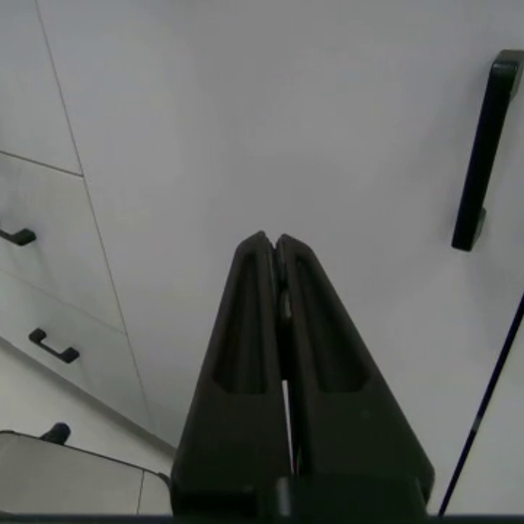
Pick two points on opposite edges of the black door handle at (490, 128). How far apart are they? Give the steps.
Actual size ≈ 10.0 cm
Edges: (459, 249), (512, 49)
Size in pixels = √((512 - 459)² + (249 - 49)²) = 207 px
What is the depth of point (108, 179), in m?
0.45
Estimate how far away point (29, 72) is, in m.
0.43
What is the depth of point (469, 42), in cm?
22.4
